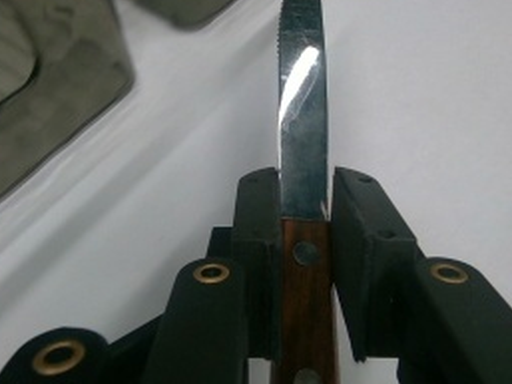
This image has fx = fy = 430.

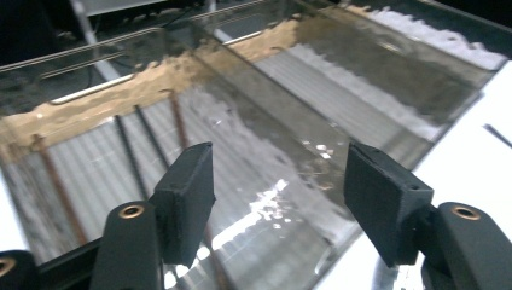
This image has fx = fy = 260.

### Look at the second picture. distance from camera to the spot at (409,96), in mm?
294 mm

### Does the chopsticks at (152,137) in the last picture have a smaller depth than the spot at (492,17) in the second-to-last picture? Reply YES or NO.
NO

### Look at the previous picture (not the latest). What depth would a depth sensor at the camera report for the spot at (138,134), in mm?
162 mm

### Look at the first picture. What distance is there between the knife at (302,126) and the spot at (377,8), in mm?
123 mm

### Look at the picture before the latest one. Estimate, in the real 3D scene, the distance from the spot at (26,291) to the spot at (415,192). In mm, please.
130 mm

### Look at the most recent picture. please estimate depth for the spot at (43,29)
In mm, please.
1045 mm

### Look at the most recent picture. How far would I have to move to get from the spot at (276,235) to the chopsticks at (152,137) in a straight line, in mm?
153 mm

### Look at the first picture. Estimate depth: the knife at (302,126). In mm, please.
107 mm

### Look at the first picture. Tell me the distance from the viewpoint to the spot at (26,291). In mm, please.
133 mm

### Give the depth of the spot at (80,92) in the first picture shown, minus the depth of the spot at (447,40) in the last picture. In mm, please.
-241 mm

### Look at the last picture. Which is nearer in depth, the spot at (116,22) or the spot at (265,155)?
the spot at (265,155)

